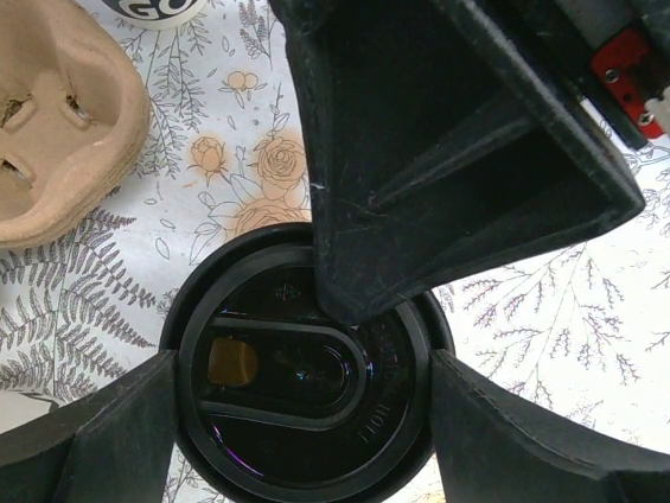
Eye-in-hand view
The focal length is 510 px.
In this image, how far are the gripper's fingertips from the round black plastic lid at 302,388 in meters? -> Approximately 0.011 metres.
